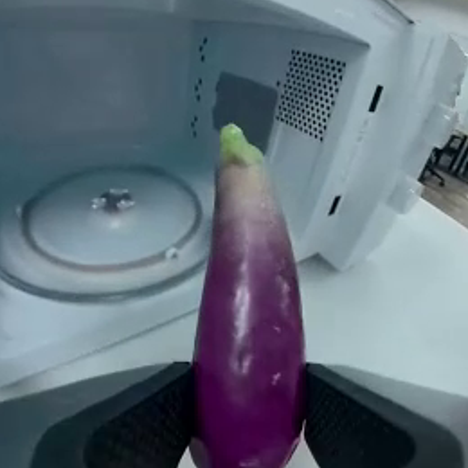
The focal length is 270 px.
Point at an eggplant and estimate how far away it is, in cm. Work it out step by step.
Position in the image: (251, 330)
Edges: (200, 306), (299, 308)
Apparent size = √((299 - 200)² + (308 - 306)²) = 99 px
Actual size ≈ 3.7 cm
Distance = focal length · actual size / apparent size = 270 · 3.7 / 99 = 10.1 cm
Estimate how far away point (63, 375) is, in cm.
15.9
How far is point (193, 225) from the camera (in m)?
0.26
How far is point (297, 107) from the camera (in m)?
0.22
